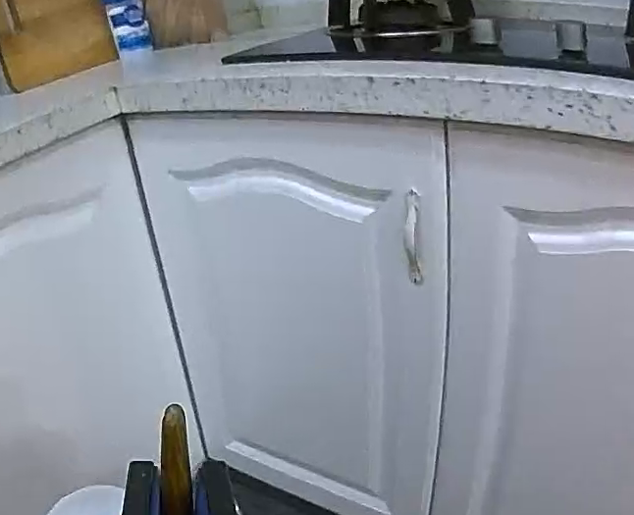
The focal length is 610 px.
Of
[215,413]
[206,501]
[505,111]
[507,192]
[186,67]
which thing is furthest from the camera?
[215,413]

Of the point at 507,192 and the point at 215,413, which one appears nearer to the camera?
the point at 507,192

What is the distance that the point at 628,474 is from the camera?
2.044 ft

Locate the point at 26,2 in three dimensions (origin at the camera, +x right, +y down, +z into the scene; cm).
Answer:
(-46.6, -45.6, 88.9)

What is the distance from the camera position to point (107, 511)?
252 mm

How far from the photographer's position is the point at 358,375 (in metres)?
0.792

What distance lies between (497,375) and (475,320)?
74 millimetres

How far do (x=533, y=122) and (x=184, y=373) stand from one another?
71.7 centimetres

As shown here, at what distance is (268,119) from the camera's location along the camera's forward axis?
0.678 metres

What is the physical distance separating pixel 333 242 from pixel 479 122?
0.238m

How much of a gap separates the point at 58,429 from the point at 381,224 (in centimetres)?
52.0

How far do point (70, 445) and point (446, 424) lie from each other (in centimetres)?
52.6

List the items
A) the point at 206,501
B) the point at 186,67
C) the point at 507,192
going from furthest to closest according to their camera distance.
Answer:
the point at 186,67 > the point at 507,192 > the point at 206,501

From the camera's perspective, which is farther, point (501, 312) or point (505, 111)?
point (501, 312)

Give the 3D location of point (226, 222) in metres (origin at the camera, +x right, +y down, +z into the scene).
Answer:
(-0.118, -0.046, 0.788)

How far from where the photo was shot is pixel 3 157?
61.3 centimetres

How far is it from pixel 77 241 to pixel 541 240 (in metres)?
0.567

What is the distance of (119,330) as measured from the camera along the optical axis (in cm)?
84.5

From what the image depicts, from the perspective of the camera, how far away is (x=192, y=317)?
91.5 cm

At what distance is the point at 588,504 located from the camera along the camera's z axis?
0.672 meters

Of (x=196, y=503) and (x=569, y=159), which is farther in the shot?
(x=569, y=159)

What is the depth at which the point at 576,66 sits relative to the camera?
20.96 inches

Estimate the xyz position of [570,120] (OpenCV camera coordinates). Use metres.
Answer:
(0.227, -0.122, 0.491)
